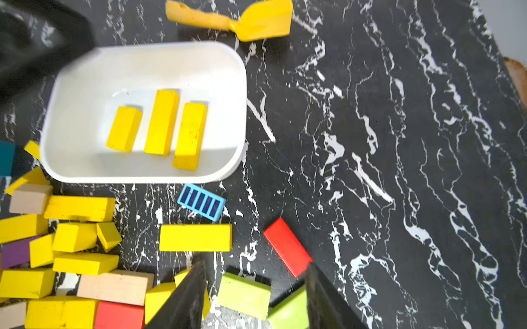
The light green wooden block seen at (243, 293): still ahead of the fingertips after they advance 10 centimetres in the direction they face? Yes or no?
no
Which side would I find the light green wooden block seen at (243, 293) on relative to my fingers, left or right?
Should be left.
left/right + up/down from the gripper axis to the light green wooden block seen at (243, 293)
Move the gripper 1.5 centimetres to the left and 13.3 centimetres down.
